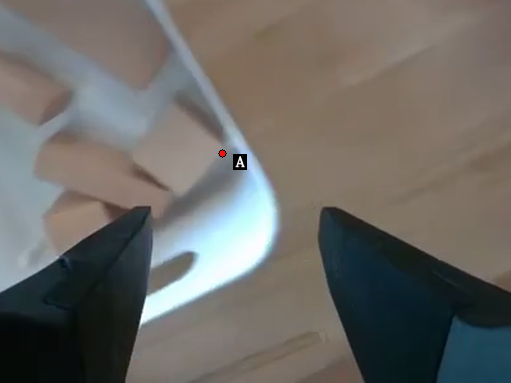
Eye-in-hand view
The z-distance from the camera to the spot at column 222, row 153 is 8 inches.
